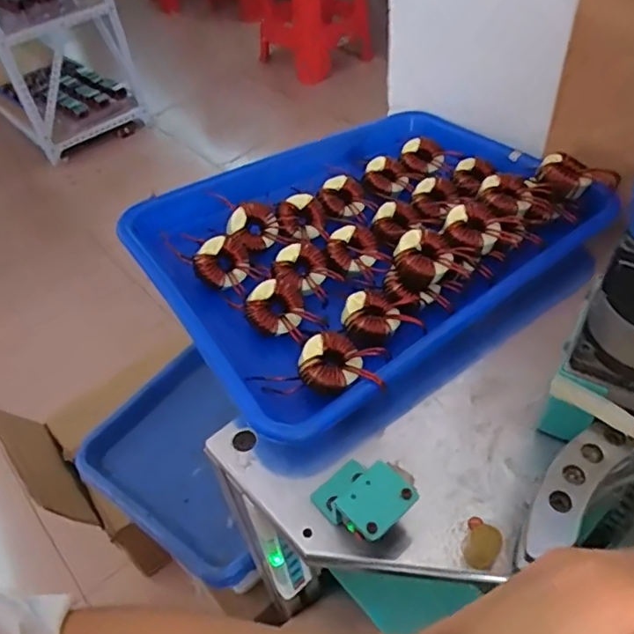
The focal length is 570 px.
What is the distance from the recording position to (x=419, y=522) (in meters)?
0.32

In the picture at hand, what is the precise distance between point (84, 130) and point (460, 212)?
230.1 cm

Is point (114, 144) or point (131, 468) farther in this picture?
point (114, 144)

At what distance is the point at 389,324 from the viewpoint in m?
0.38

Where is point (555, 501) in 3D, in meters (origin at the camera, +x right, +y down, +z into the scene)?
(0.118, 0.091, 0.279)

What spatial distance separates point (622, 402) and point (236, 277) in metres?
0.27

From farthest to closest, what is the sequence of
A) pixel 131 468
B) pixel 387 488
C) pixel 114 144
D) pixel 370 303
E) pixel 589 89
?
pixel 114 144 > pixel 131 468 > pixel 589 89 > pixel 370 303 > pixel 387 488

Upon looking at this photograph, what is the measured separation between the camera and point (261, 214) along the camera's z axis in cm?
44.3

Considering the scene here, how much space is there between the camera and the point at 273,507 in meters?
0.32

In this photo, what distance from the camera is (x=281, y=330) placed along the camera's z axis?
15.34 inches

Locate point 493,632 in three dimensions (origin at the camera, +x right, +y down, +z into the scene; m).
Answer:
(0.061, 0.109, 0.195)

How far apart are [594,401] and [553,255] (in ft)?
0.42

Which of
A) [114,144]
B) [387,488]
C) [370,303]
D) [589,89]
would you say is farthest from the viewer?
[114,144]

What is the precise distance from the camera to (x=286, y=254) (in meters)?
0.42

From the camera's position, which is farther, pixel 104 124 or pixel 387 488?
pixel 104 124

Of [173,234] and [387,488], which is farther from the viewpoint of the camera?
[173,234]

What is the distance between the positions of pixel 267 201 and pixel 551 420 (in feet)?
0.94

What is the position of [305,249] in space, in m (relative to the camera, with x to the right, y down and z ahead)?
(-0.009, -0.050, 0.425)

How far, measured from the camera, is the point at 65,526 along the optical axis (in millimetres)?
912

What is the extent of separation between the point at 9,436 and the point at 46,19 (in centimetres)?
170.5

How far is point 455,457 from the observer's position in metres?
0.33

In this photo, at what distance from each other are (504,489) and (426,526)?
5.0 cm

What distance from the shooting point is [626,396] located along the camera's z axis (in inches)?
11.21
